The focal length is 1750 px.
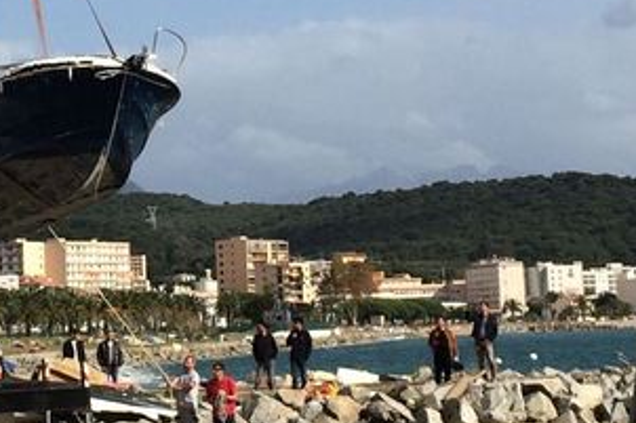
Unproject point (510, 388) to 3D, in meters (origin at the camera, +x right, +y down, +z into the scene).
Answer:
(3.20, 2.93, 29.03)

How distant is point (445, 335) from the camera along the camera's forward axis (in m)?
33.4

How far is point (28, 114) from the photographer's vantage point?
23.5 m

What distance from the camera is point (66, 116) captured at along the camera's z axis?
921 inches

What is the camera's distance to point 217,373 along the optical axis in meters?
25.1

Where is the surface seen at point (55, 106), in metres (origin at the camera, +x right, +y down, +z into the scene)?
(-3.48, -1.40, 23.39)

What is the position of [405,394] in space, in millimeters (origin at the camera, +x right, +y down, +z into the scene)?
(1513, 3170, 30340)

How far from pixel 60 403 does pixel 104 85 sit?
440cm

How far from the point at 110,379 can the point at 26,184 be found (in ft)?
40.7

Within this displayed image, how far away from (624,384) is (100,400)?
41.4 ft

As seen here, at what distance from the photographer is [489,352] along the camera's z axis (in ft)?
108

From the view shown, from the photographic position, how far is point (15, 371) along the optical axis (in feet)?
122

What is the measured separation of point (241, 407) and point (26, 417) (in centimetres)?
376

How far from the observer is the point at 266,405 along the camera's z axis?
2773cm

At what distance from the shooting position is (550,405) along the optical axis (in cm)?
2927

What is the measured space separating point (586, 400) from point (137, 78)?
1073 cm

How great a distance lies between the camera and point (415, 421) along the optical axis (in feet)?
88.8

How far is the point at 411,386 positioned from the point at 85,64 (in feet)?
35.2
